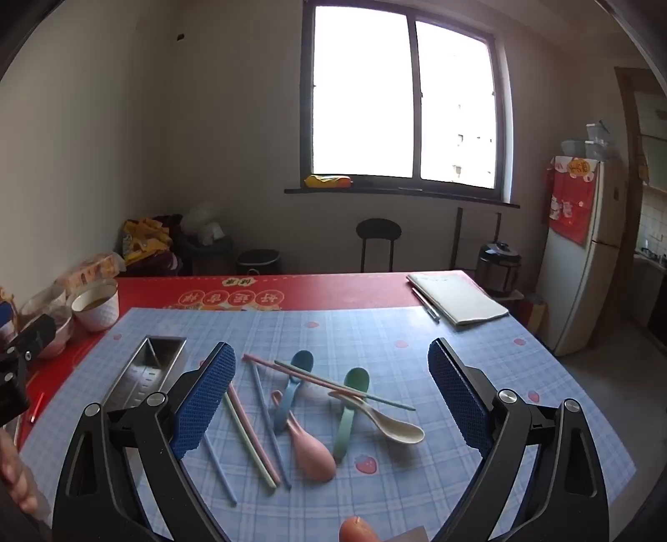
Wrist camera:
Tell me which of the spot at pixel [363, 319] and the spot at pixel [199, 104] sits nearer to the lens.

the spot at pixel [363, 319]

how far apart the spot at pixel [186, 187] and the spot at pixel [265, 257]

approximately 648mm

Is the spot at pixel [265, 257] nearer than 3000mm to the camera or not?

yes

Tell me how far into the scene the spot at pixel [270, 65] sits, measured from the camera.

approximately 1045mm

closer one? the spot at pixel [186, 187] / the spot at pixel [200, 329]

the spot at pixel [200, 329]

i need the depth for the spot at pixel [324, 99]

approximately 1259mm

